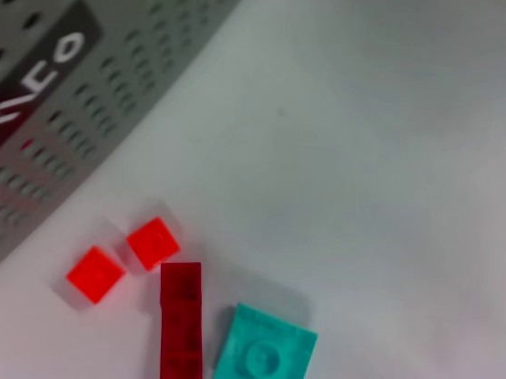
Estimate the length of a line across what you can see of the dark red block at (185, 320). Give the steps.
Physical size ≈ 1.5 cm
Endpoints: (161, 320), (201, 320)
Size in the image = 201 - 161 = 40 px
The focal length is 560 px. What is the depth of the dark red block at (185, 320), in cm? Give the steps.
Distance = focal length × physical size / size in the image = 560 × 1.5 / 40 = 21.0 cm
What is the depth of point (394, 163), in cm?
22.9
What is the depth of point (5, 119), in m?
0.126
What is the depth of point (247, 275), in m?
0.220
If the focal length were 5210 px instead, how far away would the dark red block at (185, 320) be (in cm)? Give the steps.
Distance = focal length × physical size / size in the image = 5210 × 1.5 / 40 = 195.4 cm
